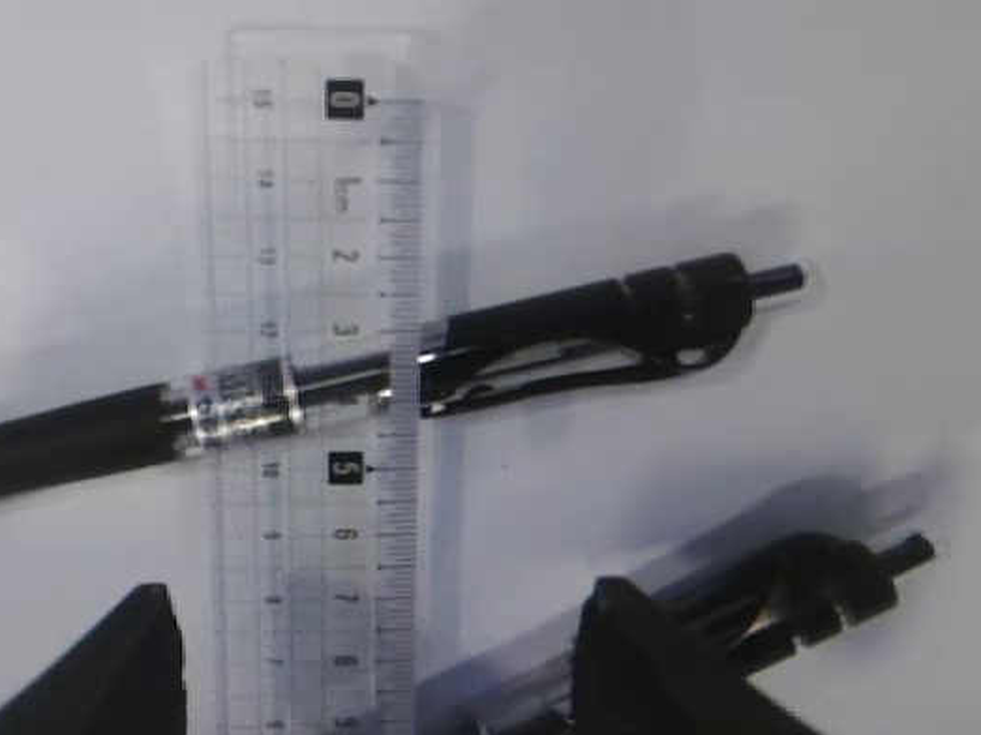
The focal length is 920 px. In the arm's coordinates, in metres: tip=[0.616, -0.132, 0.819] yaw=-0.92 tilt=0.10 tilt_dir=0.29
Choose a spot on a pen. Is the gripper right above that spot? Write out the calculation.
Pen: pixel (666, 323)
Going straight down, the gripper lands at: (370, 554)
Offset right in the picture ≈ 0.043 m
Offset up in the picture ≈ 0.033 m
Picture right, in the arm's axes = (cos(yaw), sin(yaw)) = (cos(-0.92), sin(-0.92)) = (0.606, -0.796)
Picture up, in the arm's axes = (-sin(yaw), cos(yaw)) = (0.796, 0.606)
Move = offset right × picture right + offset up × picture up = 0.043 × (0.606, -0.796) + 0.033 × (0.796, 0.606) = (0.052, -0.014) m
Target = tip + move = (0.616, -0.132) + (0.052, -0.014) = (0.668, -0.146) m
Length of the move = √(0.052² + (-0.014)²) = 0.054 m
Lined up (within 0.02 m)? 0.054 ≥ 0.02, so no
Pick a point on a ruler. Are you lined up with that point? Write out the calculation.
Ruler: pixel (319, 229)
Going straight down, the gripper lands at: (370, 554)
Offset right in the picture ≈ -0.007 m
Offset up in the picture ≈ 0.045 m
Picture right, in the arm's axes = (cos(yaw), sin(yaw)) = (cos(-0.92), sin(-0.92)) = (0.606, -0.796)
Picture up, in the arm's axes = (-sin(yaw), cos(yaw)) = (0.796, 0.606)
Move = offset right × picture right + offset up × picture up = -0.007 × (0.606, -0.796) + 0.045 × (0.796, 0.606) = (0.032, 0.033) m
Target = tip + move = (0.616, -0.132) + (0.032, 0.033) = (0.648, -0.099) m
Length of the move = √(0.032² + 0.033²) = 0.046 m
Lined up (within 0.02 m)? 0.046 ≥ 0.02, so no
